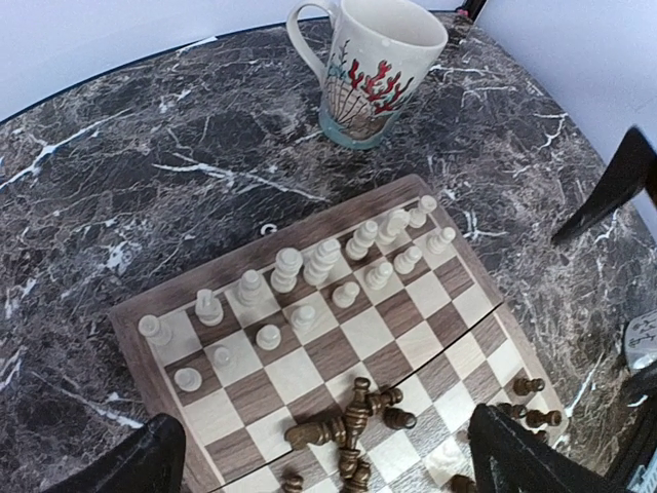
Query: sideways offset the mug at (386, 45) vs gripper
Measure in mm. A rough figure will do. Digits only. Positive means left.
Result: -45
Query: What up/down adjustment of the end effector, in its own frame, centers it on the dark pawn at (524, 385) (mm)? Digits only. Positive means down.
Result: 114
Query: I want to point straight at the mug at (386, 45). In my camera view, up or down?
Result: up
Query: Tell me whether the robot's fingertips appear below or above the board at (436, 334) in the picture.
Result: below
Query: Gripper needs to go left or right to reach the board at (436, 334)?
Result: right
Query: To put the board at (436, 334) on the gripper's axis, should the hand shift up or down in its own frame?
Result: down
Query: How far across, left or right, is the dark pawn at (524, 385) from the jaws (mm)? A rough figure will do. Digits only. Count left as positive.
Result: -165
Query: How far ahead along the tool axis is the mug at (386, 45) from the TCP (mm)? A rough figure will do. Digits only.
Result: 203
